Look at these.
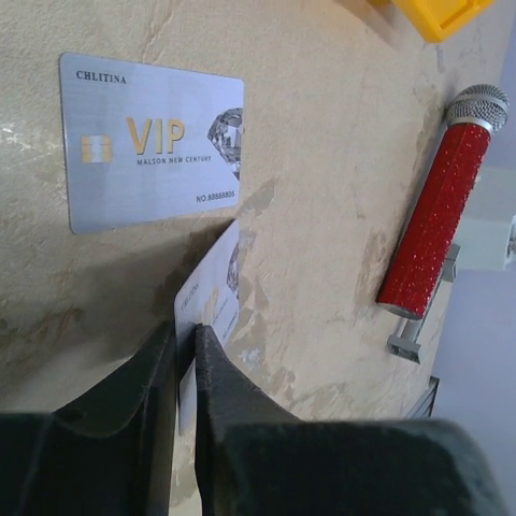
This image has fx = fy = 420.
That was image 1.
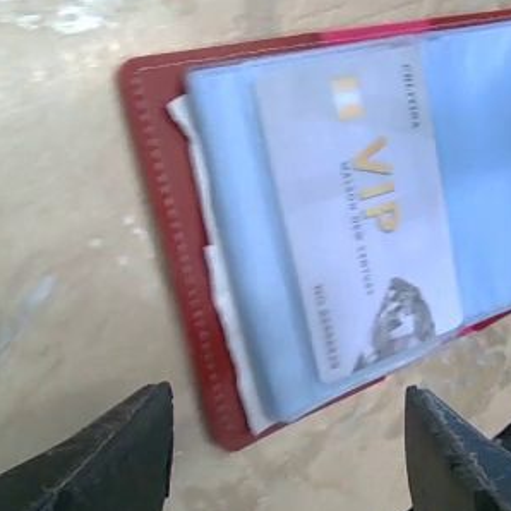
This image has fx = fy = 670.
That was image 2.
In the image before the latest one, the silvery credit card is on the left.
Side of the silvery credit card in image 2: right.
